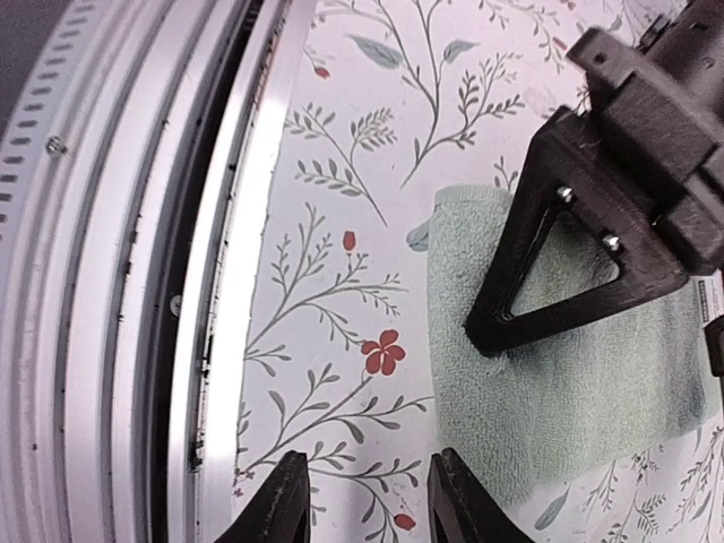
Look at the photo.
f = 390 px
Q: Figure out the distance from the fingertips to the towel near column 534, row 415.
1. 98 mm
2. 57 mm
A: 1
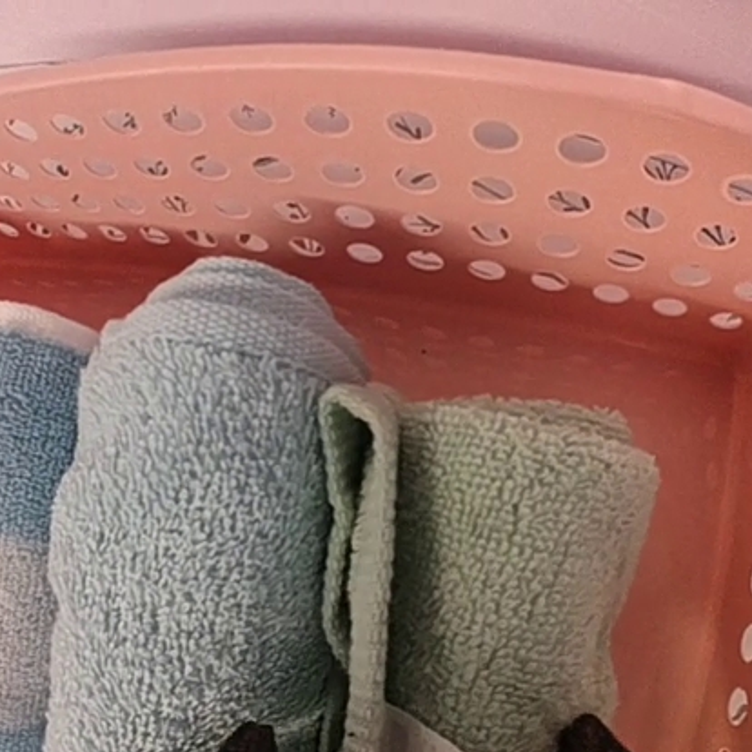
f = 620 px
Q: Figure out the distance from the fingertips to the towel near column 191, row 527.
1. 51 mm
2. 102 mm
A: 1
